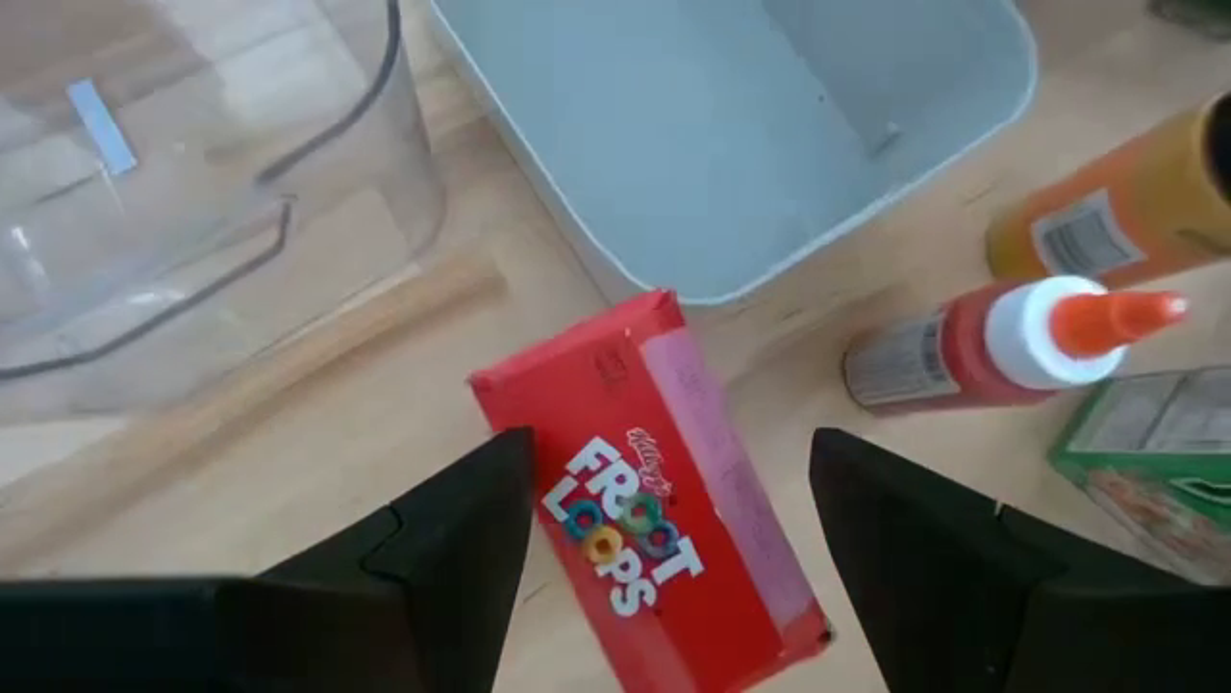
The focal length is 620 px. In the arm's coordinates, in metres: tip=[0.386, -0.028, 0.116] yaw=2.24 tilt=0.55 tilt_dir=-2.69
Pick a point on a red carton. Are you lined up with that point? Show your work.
Red carton: pixel (656, 513)
Going straight down, the gripper lands at: (678, 460)
Error right in the image ~ -0.005 m
Error up in the image ~ -0.009 m
Image right, in the arm's axes = (cos(yaw), sin(yaw)) = (cos(2.24), sin(2.24)) = (-0.620, 0.784)
Image up, in the arm's axes = (-sin(yaw), cos(yaw)) = (-0.784, -0.620)
Move = error right * image right + error up * image up = -0.005 * (-0.620, 0.784) + (-0.009) * (-0.784, -0.620) = (0.010, 0.002) m
Goal = tip + move = (0.386, -0.028) + (0.010, 0.002) = (0.396, -0.026) m
Length of the move = sqrt(0.010**2 + 0.002**2) = 0.010 m
Lined up (within 0.02 m)? 0.010 < 0.02, so yes
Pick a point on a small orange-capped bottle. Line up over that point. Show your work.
Small orange-capped bottle: pixel (1020, 343)
Going straight down, the gripper lands at: (678, 460)
Error right in the image ~ 0.091 m
Error up in the image ~ 0.028 m
Image right, in the arm's axes = (cos(yaw), sin(yaw)) = (cos(2.24), sin(2.24)) = (-0.620, 0.784)
Image up, in the arm's axes = (-sin(yaw), cos(yaw)) = (-0.784, -0.620)
Move = error right * image right + error up * image up = 0.091 * (-0.620, 0.784) + 0.028 * (-0.784, -0.620) = (-0.078, 0.054) m
Goal = tip + move = (0.386, -0.028) + (-0.078, 0.054) = (0.308, 0.026) m
Length of the move = sqrt((-0.078)**2 + 0.054**2) = 0.095 m
Lined up before the move (within 0.02 m)? 0.095 >= 0.02, so no
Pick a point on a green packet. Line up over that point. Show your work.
Green packet: pixel (1143, 445)
Going straight down, the gripper lands at: (678, 460)
Error right in the image ~ 0.175 m
Error up in the image ~ 0.005 m
Image right, in the arm's axes = (cos(yaw), sin(yaw)) = (cos(2.24), sin(2.24)) = (-0.620, 0.784)
Image up, in the arm's axes = (-sin(yaw), cos(yaw)) = (-0.784, -0.620)
Move = error right * image right + error up * image up = 0.175 * (-0.620, 0.784) + 0.005 * (-0.784, -0.620) = (-0.112, 0.134) m
Goal = tip + move = (0.386, -0.028) + (-0.112, 0.134) = (0.274, 0.106) m
Length of the move = sqrt((-0.112)**2 + 0.134**2) = 0.175 m
Lined up before the move (within 0.02 m)? 0.175 >= 0.02, so no
